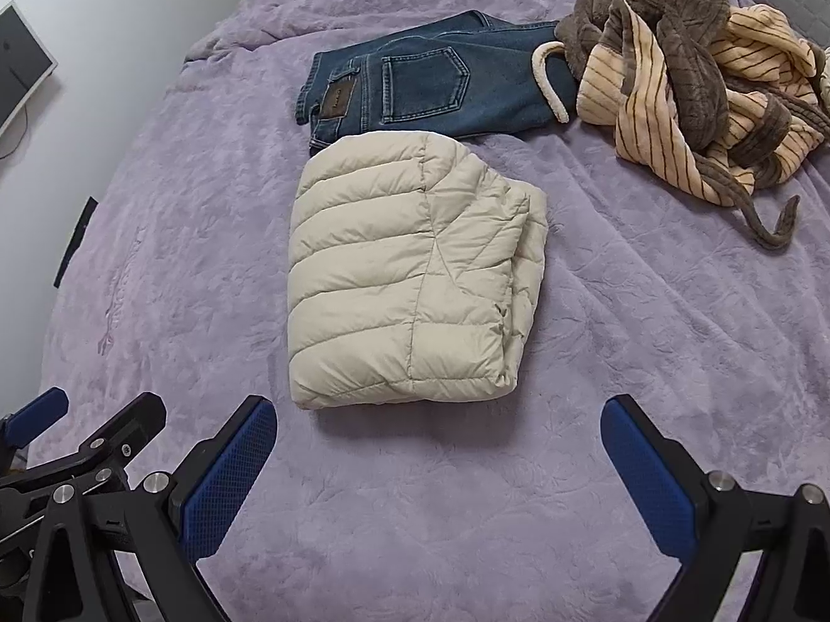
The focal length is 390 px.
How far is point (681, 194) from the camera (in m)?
0.433
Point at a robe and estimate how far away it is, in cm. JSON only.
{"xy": [693, 81], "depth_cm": 34.7}
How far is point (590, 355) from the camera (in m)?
0.368
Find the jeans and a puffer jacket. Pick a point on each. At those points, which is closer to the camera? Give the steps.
Jeans: at (436, 81), depth ≈ 52.4 cm
Puffer jacket: at (404, 269), depth ≈ 33.0 cm
Compare the depths: 33.0 < 52.4
Closer: puffer jacket
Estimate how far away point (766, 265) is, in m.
0.367
